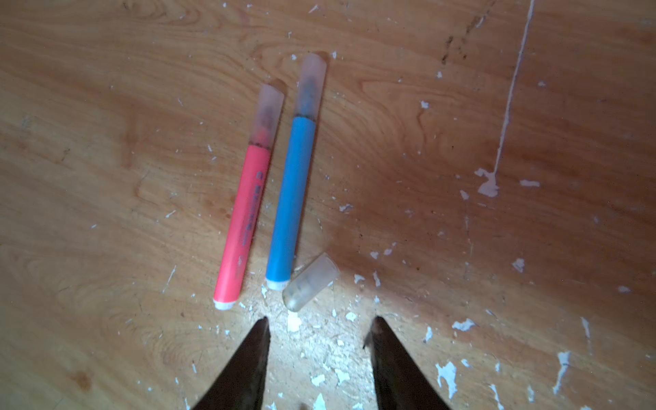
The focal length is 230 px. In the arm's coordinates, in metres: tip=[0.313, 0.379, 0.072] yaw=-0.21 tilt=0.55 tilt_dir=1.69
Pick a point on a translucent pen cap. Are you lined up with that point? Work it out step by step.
Translucent pen cap: at (313, 70)
Going straight down, the gripper lands at: (333, 287)
Offset right in the picture ≈ -0.010 m
Offset up in the picture ≈ 0.125 m
Picture right, in the arm's axes = (cos(yaw), sin(yaw)) = (cos(-0.21), sin(-0.21)) = (0.978, -0.208)
Picture up, in the arm's axes = (-sin(yaw), cos(yaw)) = (0.208, 0.978)
Move = offset right × picture right + offset up × picture up = -0.010 × (0.978, -0.208) + 0.125 × (0.208, 0.978) = (0.016, 0.124) m
Target = tip + move = (0.313, 0.379) + (0.016, 0.124) = (0.329, 0.503) m
Length of the move = √(0.016² + 0.124²) = 0.125 m
Lined up (within 0.02 m)? 0.125 ≥ 0.02, so no
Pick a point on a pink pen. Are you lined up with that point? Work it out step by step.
Pink pen: at (270, 106)
Going straight down, the gripper lands at: (333, 287)
Offset right in the picture ≈ -0.038 m
Offset up in the picture ≈ 0.107 m
Picture right, in the arm's axes = (cos(yaw), sin(yaw)) = (cos(-0.21), sin(-0.21)) = (0.978, -0.208)
Picture up, in the arm's axes = (-sin(yaw), cos(yaw)) = (0.208, 0.978)
Move = offset right × picture right + offset up × picture up = -0.038 × (0.978, -0.208) + 0.107 × (0.208, 0.978) = (-0.015, 0.113) m
Target = tip + move = (0.313, 0.379) + (-0.015, 0.113) = (0.298, 0.492) m
Length of the move = √((-0.015)² + 0.113²) = 0.114 m
Lined up (within 0.02 m)? 0.114 ≥ 0.02, so no
